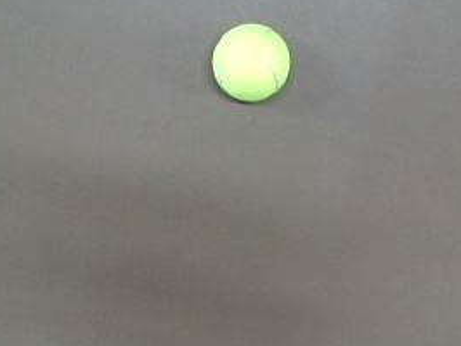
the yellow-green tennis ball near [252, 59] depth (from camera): 55.6 centimeters.
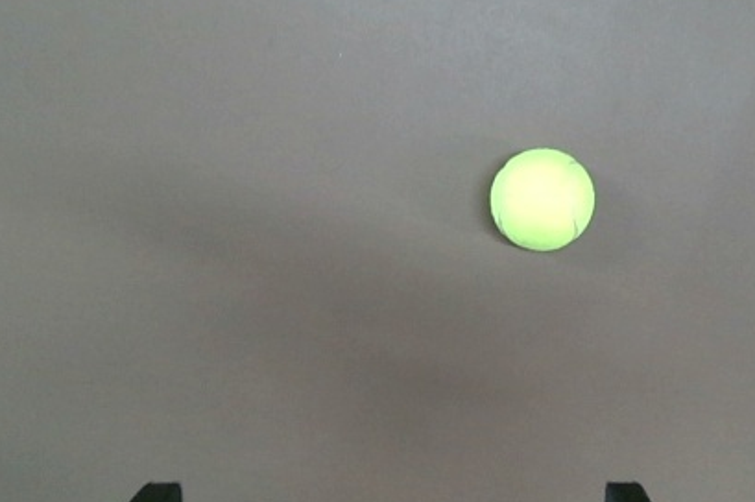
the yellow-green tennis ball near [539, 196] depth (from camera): 44.3 centimeters.
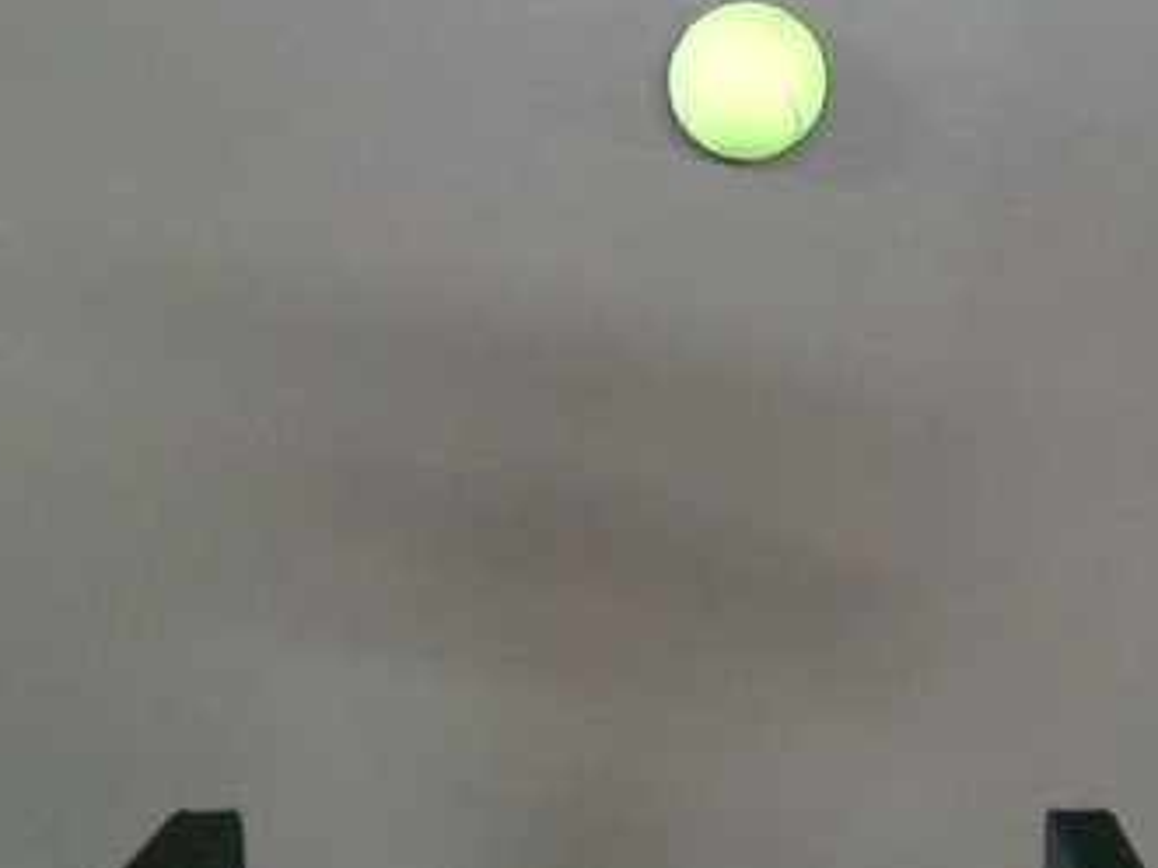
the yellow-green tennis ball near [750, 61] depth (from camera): 55.5 centimeters.
